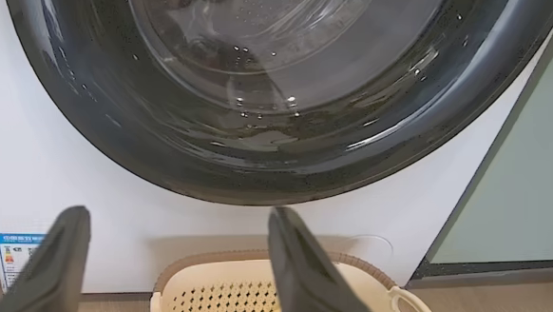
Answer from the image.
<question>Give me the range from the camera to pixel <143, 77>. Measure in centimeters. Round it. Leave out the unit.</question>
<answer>43</answer>
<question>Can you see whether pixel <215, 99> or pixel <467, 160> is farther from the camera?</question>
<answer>pixel <467, 160></answer>
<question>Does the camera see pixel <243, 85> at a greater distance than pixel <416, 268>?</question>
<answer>no</answer>
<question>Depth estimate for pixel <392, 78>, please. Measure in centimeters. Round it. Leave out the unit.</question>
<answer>49</answer>
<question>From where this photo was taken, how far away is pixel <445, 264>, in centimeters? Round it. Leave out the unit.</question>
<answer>78</answer>
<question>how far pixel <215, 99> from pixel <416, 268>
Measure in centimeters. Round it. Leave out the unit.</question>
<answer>47</answer>
